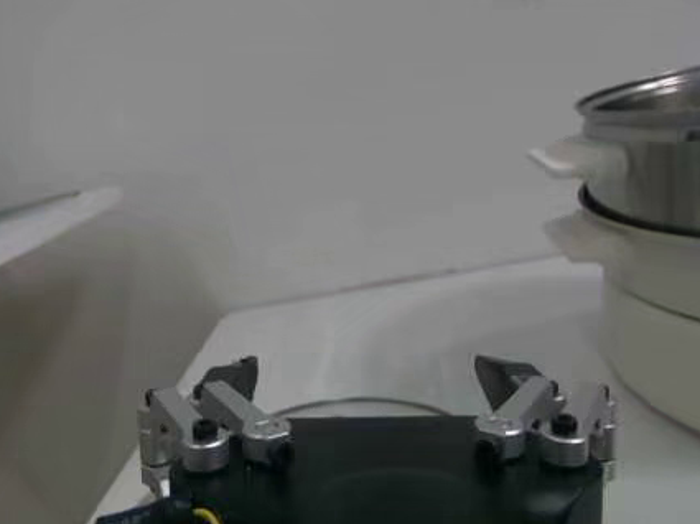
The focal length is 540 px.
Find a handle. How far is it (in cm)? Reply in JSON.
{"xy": [585, 159], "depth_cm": 34.9}
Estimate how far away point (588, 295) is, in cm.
59.0
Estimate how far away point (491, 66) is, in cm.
64.9
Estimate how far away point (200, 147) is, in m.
0.705
